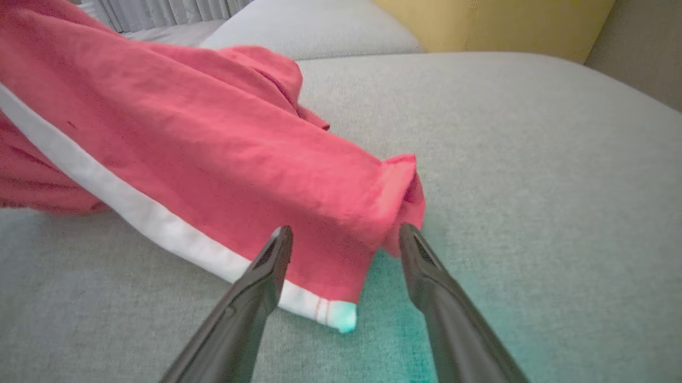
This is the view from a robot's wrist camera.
Could you estimate how far the garment at <213, 148> is from the camera? (in inches) The distance between the camera and the garment at <213, 148> comes out to 4.9 inches.
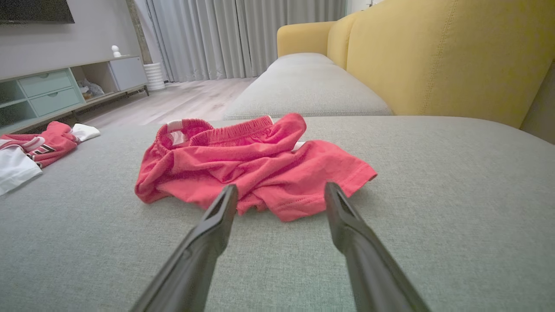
Could you estimate how far the low cabinet at <52, 86> is from the camera? (in inches) The distance between the camera and the low cabinet at <52, 86> comes out to 66.7 inches.
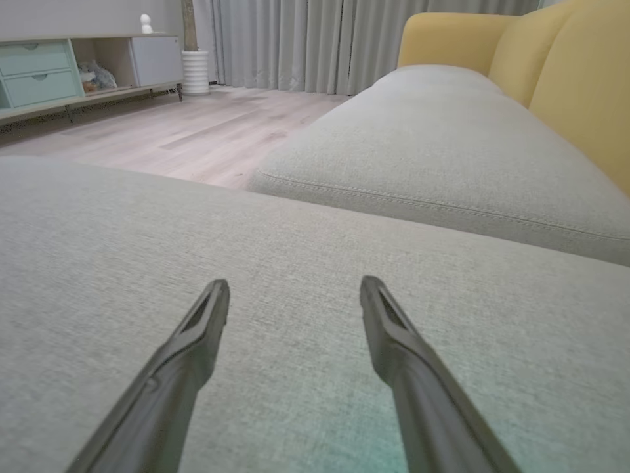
Could you estimate how far the spot at <164, 85> is from the camera? (in inches) The distance between the camera and the spot at <164, 85> comes out to 102.5 inches.
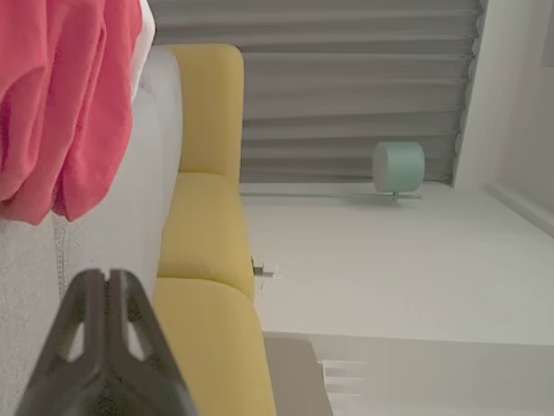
Could you estimate how far the yellow seat at <213, 314> is from the camera? (in inches) The distance between the camera and the yellow seat at <213, 314> comes out to 63.8 inches.
